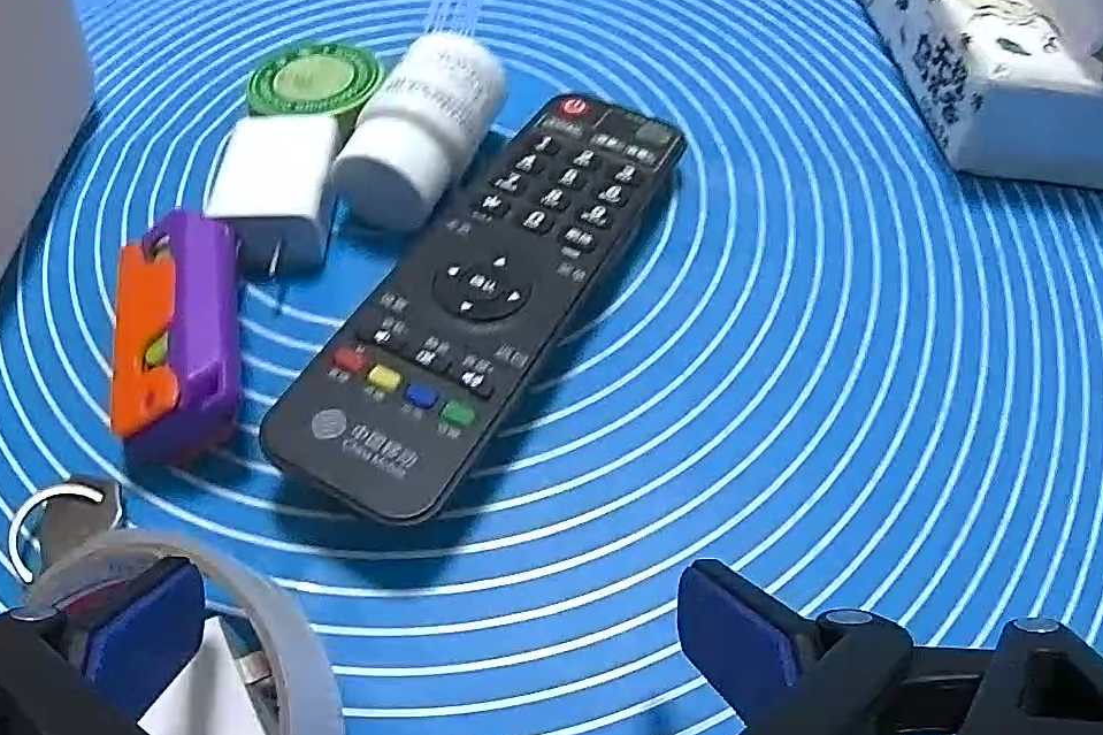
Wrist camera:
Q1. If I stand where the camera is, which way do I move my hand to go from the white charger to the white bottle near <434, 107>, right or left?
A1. right

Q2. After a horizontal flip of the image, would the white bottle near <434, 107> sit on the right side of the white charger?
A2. no

